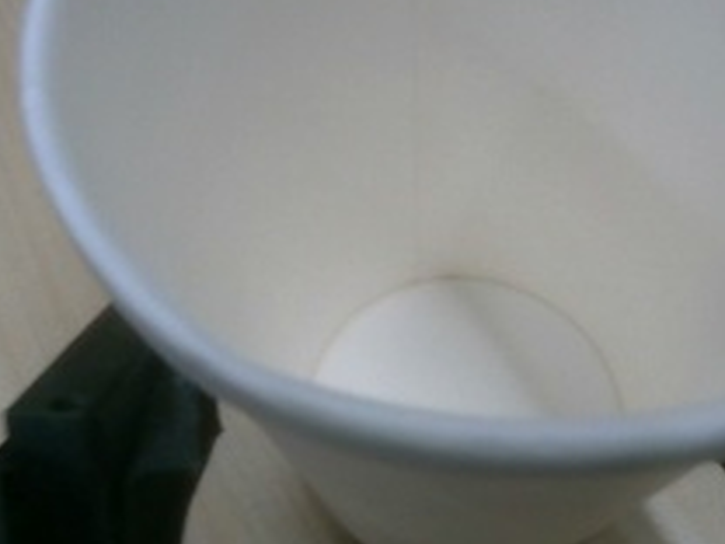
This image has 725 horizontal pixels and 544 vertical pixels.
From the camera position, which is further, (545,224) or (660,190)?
(545,224)

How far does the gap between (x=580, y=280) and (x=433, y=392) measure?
0.031 metres

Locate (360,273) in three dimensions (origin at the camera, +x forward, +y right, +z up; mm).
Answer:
(123, 0, 0)

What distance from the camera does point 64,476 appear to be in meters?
0.063

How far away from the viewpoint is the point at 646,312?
102 millimetres

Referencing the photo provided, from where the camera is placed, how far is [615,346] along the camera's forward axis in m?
0.115

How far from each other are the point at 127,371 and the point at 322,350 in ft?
0.186

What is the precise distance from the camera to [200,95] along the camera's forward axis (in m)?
0.076

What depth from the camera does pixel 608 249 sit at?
0.105 metres

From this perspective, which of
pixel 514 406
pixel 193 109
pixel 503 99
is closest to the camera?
pixel 193 109

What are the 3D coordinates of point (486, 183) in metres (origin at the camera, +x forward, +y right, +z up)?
(0.113, 0.019, 0.013)

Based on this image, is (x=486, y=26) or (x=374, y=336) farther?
(x=374, y=336)

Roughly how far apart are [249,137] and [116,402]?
0.033m

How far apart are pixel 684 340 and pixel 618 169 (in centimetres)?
2.3

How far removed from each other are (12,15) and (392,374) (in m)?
0.150

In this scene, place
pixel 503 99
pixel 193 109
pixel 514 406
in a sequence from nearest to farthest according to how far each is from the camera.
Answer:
1. pixel 193 109
2. pixel 503 99
3. pixel 514 406

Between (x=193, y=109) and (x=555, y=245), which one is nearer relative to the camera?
(x=193, y=109)

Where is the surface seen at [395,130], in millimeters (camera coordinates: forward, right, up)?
(102, 5, 19)

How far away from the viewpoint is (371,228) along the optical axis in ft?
0.379

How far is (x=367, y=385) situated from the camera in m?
0.123

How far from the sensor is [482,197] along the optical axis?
0.116 metres

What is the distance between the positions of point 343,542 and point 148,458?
0.202 feet

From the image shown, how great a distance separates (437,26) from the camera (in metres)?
0.091
